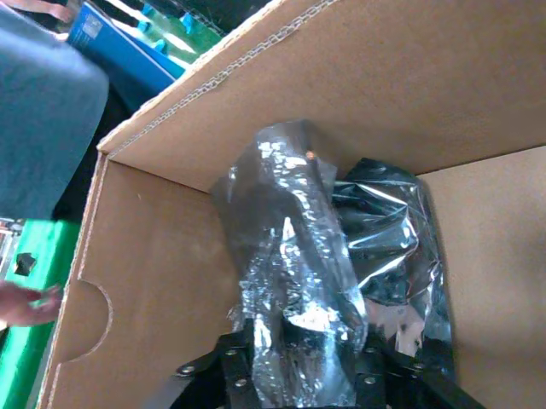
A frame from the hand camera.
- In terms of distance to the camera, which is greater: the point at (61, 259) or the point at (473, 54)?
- the point at (61, 259)
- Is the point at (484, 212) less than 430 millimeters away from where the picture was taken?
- yes
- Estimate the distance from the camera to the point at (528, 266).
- 176 millimeters
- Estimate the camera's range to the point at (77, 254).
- 213 millimeters
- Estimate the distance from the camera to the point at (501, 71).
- 131 millimeters
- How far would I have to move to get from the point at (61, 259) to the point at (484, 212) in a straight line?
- 962 millimeters
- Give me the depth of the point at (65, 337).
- 199 millimeters
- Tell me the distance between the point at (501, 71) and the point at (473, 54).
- 17 millimeters
